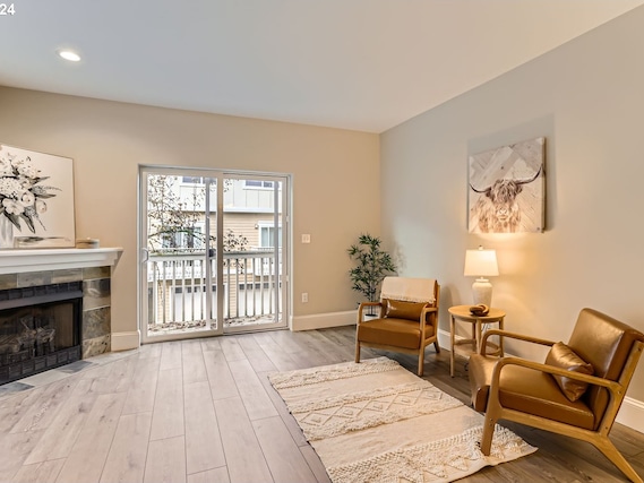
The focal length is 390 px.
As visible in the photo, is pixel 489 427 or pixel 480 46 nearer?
pixel 489 427

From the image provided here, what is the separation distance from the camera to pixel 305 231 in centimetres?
504

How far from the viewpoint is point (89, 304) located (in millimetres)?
4008

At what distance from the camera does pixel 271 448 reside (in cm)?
238

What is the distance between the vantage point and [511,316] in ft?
11.3

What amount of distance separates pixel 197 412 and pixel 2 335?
6.52ft

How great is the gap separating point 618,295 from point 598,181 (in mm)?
817

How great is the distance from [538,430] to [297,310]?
10.0ft

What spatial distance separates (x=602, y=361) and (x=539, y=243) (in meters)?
1.23

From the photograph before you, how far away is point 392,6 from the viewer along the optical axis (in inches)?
98.2

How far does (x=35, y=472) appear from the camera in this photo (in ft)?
7.06

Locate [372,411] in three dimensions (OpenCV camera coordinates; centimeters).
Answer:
(37, 123, 279)

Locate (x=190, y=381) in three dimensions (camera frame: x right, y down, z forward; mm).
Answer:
(-1131, 1210, 3350)

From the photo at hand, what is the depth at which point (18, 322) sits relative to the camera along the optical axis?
350cm

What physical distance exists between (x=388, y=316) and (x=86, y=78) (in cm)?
370

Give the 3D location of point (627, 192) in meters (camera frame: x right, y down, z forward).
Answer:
(2.07, -0.33, 2.60)

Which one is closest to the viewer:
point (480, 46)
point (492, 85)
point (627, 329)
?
point (627, 329)

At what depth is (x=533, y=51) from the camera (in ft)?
10.1

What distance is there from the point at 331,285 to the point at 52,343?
3.11m

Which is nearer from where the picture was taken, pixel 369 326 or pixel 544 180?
pixel 544 180

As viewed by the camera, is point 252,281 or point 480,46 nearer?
point 480,46

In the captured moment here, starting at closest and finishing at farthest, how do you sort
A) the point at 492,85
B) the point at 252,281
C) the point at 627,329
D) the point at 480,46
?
1. the point at 627,329
2. the point at 480,46
3. the point at 492,85
4. the point at 252,281

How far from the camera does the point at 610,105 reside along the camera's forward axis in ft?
8.80
